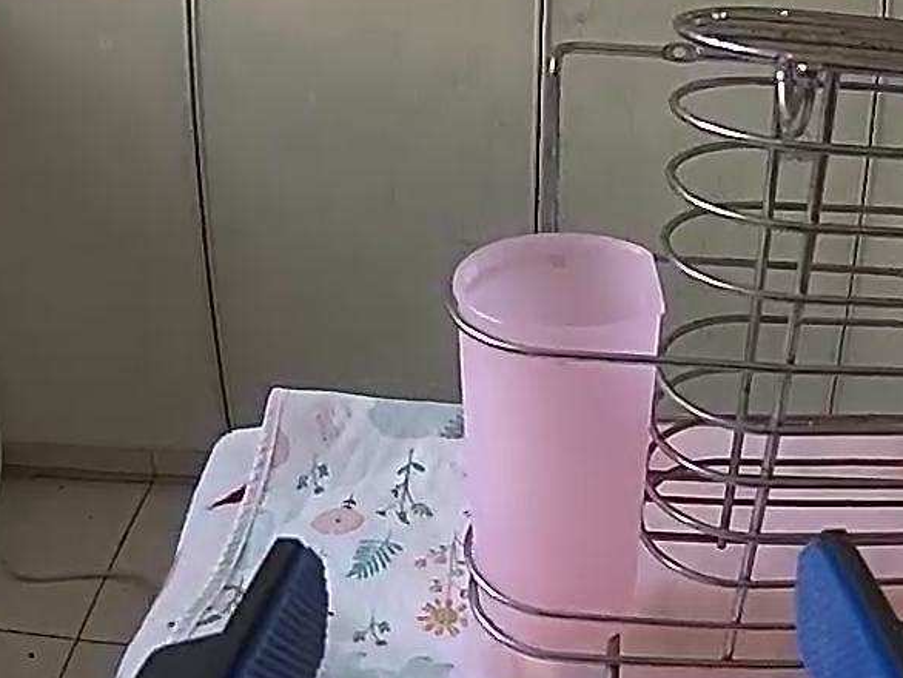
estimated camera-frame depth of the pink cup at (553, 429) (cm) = 26.1
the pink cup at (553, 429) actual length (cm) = 12.0
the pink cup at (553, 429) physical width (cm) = 5.3
